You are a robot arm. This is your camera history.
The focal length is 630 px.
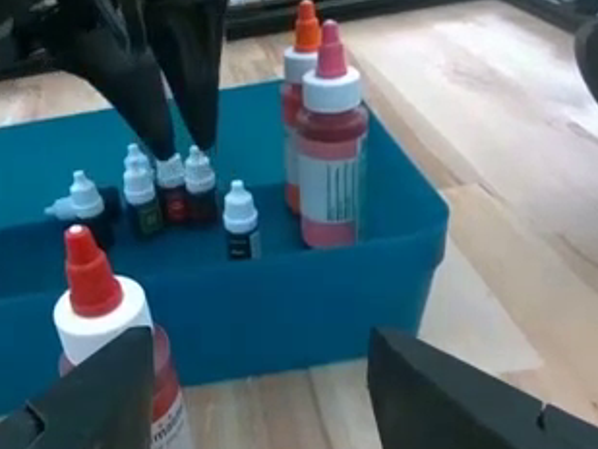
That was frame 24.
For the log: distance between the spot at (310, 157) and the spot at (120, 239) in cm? The distance of the spot at (310, 157) from the spot at (120, 239) is about 13.4cm.
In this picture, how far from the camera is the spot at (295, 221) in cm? The range from the camera to the spot at (295, 221) is 38.5cm.
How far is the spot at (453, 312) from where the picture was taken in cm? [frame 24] From where the picture was taken, the spot at (453, 312) is about 31.2cm away.
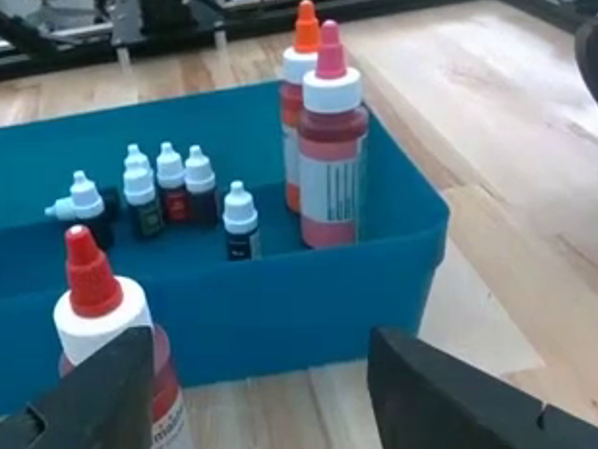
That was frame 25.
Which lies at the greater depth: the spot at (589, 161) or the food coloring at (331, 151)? Of the spot at (589, 161) and the food coloring at (331, 151), the more distant from the viewpoint is the spot at (589, 161).
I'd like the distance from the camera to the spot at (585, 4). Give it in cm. Looking through the camera, the spot at (585, 4) is about 63.3cm away.
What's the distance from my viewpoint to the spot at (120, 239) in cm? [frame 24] Along the camera's viewing axis, the spot at (120, 239) is 37.6cm out.
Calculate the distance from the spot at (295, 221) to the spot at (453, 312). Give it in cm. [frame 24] The 3D distance between the spot at (295, 221) and the spot at (453, 312) comes to 11.4cm.
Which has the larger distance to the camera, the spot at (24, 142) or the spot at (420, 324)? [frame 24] Comparing the spot at (24, 142) with the spot at (420, 324), the object at greater depth is the spot at (24, 142).
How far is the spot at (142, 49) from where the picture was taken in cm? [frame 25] The depth of the spot at (142, 49) is 68.4cm.
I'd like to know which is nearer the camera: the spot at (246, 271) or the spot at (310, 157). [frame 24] When the spot at (246, 271) and the spot at (310, 157) are compared by distance to the camera, the closer is the spot at (246, 271).
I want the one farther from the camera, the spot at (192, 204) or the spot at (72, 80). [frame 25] Between the spot at (72, 80) and the spot at (192, 204), the one that lies farther from the camera is the spot at (72, 80).
